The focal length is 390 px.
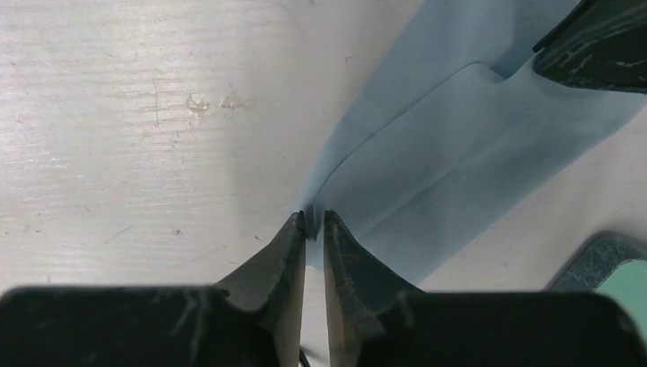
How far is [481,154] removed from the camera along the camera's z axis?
0.467 feet

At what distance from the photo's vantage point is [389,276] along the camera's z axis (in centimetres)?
8.6

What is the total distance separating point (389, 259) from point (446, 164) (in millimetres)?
48

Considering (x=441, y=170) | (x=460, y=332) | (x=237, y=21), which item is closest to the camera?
(x=460, y=332)

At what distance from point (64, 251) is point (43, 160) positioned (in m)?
0.043

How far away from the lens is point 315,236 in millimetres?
158

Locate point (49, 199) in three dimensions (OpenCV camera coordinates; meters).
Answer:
(-0.110, 0.006, 0.152)

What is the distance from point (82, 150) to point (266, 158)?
7.0 centimetres

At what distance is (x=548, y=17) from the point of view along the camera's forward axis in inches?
4.85

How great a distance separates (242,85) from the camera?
13.3 cm

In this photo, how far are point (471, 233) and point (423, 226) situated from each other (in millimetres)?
21

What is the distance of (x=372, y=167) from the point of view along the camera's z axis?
0.145m

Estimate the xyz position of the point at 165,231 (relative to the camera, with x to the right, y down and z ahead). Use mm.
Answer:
(-66, 20, 159)

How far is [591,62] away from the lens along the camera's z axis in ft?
0.314

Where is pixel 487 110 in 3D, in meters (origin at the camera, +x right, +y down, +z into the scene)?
(0.057, -0.026, 0.135)

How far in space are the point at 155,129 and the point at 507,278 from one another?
0.160m

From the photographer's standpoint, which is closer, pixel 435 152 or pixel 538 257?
pixel 435 152

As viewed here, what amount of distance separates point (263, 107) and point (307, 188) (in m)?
0.036

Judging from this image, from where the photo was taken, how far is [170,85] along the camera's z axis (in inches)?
5.21

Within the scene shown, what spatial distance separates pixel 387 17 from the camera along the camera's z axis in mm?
124

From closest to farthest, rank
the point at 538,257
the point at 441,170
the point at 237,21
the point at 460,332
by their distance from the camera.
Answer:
the point at 460,332 < the point at 237,21 < the point at 441,170 < the point at 538,257

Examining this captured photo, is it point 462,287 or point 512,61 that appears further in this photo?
point 462,287

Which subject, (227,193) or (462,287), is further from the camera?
(462,287)
